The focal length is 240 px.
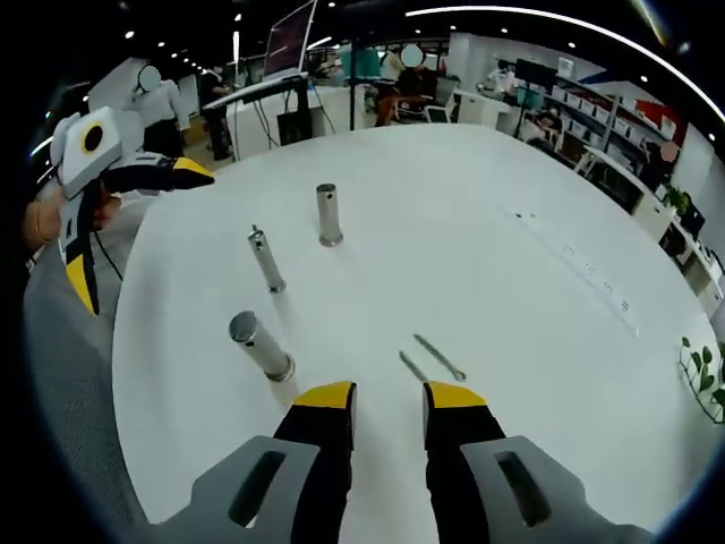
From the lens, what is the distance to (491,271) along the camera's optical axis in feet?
0.77

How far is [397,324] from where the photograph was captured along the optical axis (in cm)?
19.2

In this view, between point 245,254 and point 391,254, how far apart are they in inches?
6.41

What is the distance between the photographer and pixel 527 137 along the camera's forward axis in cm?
292.4

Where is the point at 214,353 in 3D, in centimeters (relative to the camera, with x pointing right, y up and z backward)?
(-13.9, -6.5, -16.3)

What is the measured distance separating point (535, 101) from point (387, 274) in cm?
436.4

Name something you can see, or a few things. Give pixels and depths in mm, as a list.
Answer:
- loose cotter pins [438, 355]: 174 mm

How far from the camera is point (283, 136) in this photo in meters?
1.79

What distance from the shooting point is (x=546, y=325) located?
0.624 ft

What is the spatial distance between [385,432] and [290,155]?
0.50 metres

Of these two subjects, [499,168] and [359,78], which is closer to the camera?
[499,168]

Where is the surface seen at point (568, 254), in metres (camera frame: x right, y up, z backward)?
(0.273, 0.032, -0.264)

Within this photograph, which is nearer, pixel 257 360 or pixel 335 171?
pixel 257 360

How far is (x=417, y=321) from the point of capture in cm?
19.5

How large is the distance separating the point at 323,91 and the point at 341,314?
207.9 centimetres

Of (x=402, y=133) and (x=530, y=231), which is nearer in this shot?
(x=530, y=231)

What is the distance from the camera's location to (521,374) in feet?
0.53

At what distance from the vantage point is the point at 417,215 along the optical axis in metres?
0.29
